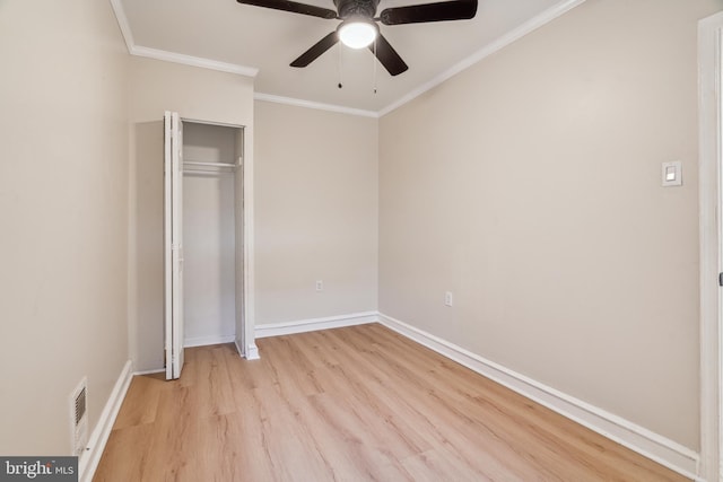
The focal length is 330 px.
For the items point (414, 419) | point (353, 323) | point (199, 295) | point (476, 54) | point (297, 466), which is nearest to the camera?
point (297, 466)

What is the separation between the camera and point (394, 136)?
3785mm

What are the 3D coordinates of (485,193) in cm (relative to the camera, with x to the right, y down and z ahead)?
(97, -37, 263)

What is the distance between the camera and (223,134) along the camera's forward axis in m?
3.35

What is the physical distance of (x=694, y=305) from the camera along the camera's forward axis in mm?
1540

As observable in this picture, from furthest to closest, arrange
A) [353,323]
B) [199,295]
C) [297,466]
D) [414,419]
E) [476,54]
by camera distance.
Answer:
[353,323] > [199,295] > [476,54] > [414,419] > [297,466]

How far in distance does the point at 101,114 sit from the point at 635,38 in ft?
9.38

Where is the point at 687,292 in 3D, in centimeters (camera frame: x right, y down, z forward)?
(153, 24, 156)

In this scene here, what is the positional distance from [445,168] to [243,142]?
180cm

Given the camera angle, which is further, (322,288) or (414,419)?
(322,288)

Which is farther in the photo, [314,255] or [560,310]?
[314,255]

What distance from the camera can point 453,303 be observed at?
295 cm

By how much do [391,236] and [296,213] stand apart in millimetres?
1108

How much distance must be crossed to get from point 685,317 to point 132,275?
3.47m

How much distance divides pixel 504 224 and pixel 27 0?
8.57 ft

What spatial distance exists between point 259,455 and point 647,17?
2955mm

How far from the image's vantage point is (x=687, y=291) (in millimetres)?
1563

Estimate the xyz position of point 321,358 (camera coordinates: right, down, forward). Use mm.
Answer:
(-356, 1044, 2967)

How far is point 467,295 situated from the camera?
9.19 ft

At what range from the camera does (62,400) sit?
128 centimetres

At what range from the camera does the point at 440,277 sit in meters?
3.12

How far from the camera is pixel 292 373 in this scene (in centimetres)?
267

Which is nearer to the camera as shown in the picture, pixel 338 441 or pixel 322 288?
pixel 338 441
